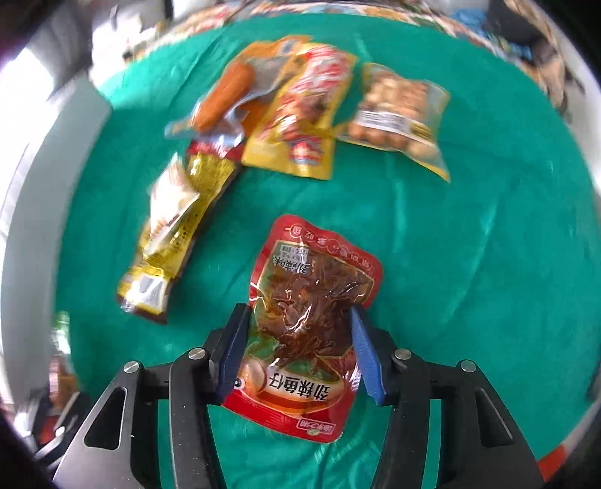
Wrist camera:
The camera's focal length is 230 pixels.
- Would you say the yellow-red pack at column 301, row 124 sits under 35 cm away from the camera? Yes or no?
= yes
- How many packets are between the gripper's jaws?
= one
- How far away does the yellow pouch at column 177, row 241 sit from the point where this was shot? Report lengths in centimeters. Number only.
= 14.5
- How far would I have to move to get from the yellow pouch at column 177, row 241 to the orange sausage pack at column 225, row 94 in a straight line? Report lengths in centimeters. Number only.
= 14.4
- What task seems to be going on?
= picking up a packaged snack
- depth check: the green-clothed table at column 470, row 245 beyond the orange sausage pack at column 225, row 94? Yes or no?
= no
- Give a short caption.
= Gripper around a red food packet on green cloth
